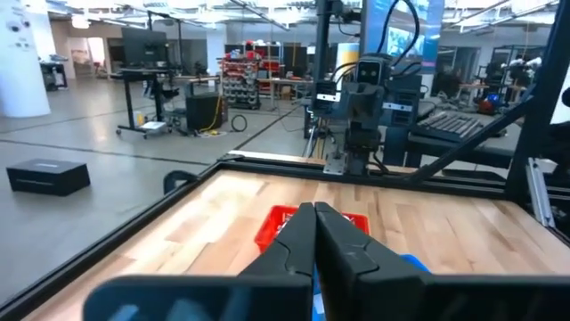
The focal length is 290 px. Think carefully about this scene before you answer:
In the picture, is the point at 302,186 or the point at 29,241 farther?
the point at 29,241

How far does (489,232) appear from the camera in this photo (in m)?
0.523

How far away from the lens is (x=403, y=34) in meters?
1.080

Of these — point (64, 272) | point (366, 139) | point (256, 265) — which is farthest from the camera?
point (366, 139)

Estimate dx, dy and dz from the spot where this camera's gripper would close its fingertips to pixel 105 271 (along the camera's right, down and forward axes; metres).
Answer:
(-0.262, 0.130, 0.285)

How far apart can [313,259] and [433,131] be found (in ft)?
3.275

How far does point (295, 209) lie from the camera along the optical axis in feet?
1.536

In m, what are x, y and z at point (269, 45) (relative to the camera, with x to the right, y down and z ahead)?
(-0.307, -1.970, 4.841)

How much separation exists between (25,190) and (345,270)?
3.327 meters

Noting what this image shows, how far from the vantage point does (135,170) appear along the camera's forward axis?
9.602ft

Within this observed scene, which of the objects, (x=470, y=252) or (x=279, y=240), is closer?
(x=279, y=240)

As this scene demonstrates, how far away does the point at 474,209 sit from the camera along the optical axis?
0.606m

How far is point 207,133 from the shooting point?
14.154 ft

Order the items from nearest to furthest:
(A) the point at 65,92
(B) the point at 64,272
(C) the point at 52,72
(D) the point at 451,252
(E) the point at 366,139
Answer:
1. (B) the point at 64,272
2. (D) the point at 451,252
3. (E) the point at 366,139
4. (C) the point at 52,72
5. (A) the point at 65,92

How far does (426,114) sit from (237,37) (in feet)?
14.979

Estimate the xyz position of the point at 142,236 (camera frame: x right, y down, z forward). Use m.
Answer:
(-0.240, 0.122, 0.476)

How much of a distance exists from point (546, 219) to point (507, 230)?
0.100 meters

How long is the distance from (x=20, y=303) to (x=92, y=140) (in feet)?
13.821

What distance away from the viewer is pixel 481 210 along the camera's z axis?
0.603 m

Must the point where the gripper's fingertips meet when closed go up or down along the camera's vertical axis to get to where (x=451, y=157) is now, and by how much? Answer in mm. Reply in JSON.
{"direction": "up", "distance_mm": 33}

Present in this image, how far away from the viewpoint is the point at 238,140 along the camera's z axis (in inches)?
157.43

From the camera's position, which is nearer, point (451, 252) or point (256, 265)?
point (256, 265)

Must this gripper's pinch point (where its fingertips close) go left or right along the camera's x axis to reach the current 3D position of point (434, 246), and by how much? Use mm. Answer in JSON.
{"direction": "right", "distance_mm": 234}

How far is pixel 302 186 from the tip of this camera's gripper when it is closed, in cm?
58.5

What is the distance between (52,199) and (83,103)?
358.3 centimetres

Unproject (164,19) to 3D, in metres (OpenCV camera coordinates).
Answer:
(-2.050, -2.392, 4.758)

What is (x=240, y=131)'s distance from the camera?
445.3 centimetres
